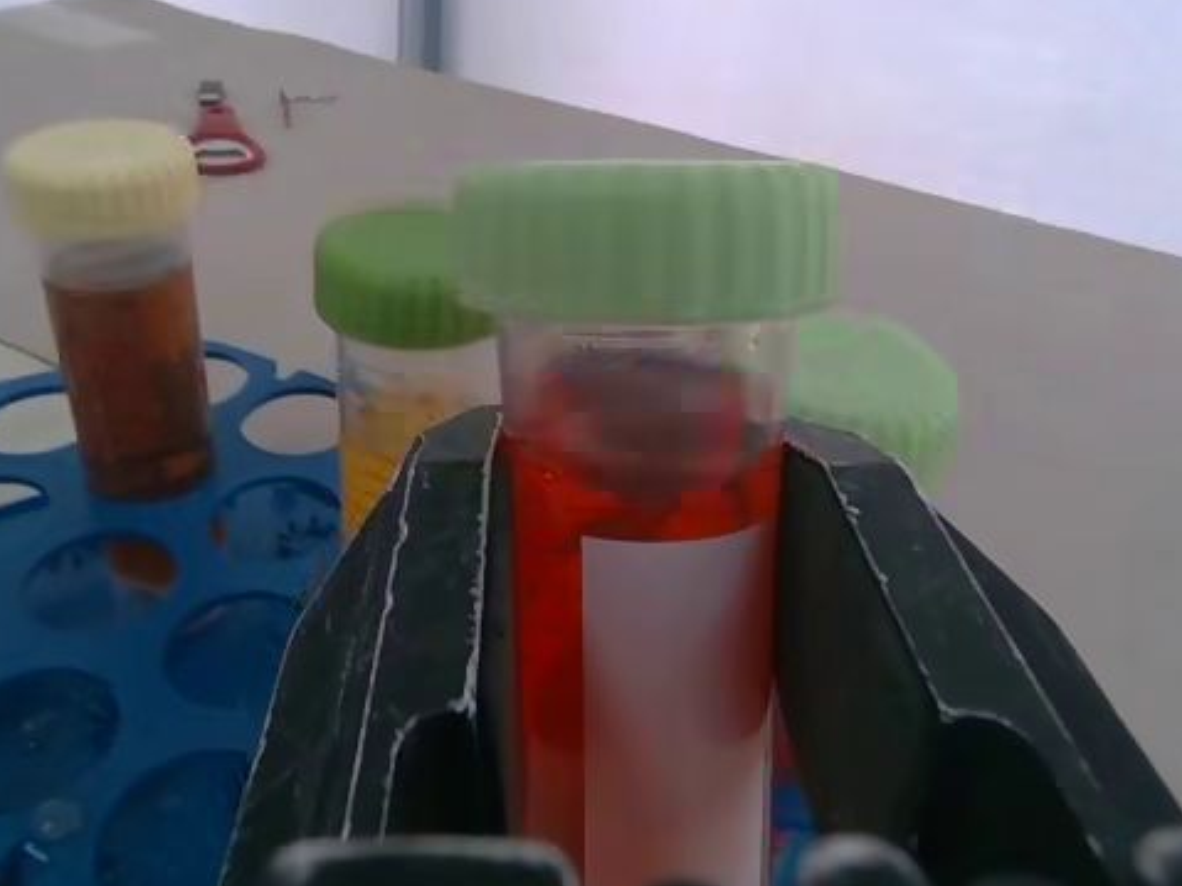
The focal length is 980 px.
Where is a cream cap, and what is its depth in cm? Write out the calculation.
Location: (95, 178)
Opposite edges: (8, 189), (195, 170)
Apparent span = √((195 − 8)² + (189 − 170)²) = 188 px
Physical span ≈ 3.2 cm
Depth = focal length × physical span ÷ apparent span = 980 × 3.2 ÷ 188 = 16.7 cm
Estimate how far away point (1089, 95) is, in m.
0.747
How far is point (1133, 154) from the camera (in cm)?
74.3
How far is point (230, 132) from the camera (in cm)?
52.4
